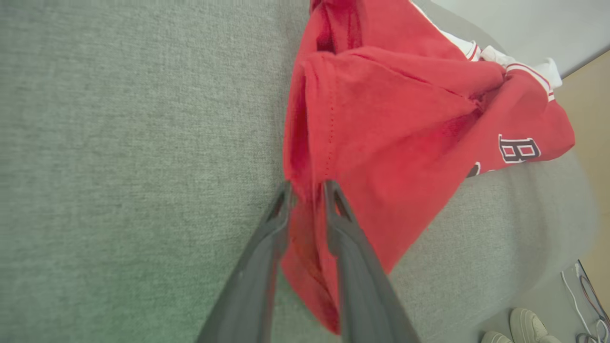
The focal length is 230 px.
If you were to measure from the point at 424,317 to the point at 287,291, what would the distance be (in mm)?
97

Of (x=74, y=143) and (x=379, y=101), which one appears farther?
(x=379, y=101)

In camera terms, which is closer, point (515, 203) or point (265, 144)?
point (265, 144)

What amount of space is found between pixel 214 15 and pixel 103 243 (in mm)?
140

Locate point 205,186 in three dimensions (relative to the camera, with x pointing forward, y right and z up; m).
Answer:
(0.106, -0.047, -0.002)

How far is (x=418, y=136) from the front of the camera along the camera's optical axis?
14.3 cm

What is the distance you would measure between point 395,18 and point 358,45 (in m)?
0.045

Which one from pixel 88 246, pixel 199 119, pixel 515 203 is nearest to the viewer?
pixel 88 246

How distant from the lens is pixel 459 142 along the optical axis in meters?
0.158

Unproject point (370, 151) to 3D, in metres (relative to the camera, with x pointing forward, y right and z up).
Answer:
(0.121, 0.034, 0.016)

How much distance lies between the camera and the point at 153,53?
11.4 centimetres

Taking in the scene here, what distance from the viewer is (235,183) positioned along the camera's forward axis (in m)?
0.112

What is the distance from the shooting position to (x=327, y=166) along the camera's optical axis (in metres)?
0.107

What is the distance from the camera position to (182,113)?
0.365 ft

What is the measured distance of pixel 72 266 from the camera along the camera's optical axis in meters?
0.080

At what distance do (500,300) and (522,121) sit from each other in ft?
0.588

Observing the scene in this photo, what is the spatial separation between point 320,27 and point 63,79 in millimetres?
127

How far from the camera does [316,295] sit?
0.348 ft

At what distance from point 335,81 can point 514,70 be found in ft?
0.793

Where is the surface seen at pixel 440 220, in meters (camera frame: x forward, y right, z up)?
(0.168, 0.100, -0.029)

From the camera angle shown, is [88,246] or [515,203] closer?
[88,246]

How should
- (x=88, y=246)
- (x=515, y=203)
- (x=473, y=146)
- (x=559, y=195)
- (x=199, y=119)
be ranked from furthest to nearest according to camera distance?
(x=559, y=195) > (x=515, y=203) > (x=473, y=146) > (x=199, y=119) > (x=88, y=246)

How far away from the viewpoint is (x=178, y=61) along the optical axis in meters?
0.119
